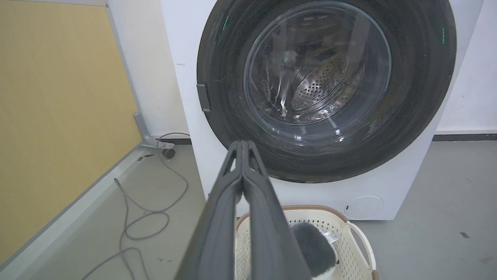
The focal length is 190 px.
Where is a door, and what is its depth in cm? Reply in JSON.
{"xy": [423, 97], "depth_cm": 35.8}
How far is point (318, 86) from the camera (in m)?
0.470
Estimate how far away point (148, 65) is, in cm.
98.1
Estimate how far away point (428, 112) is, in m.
0.366
